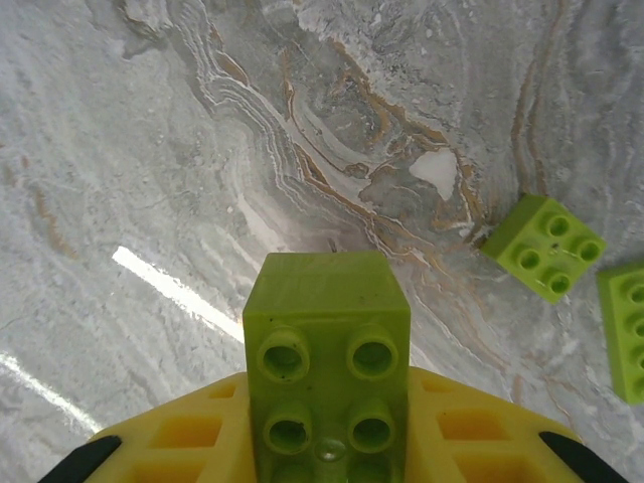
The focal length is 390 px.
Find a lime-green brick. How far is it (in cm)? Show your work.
Pixel: (539, 244)
Opposite edges: (508, 217), (580, 276)
Size in the image = √((580 − 508)² + (276 − 217)²) = 93 px
Real size ≈ 3.5 cm
Depth = focal length × real size ÷ size in the image = 390 × 3.5 ÷ 93 = 14.7 cm
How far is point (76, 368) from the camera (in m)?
0.185
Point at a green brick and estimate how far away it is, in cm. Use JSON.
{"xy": [620, 284], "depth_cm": 16.6}
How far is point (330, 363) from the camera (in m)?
0.074
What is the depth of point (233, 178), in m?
0.166
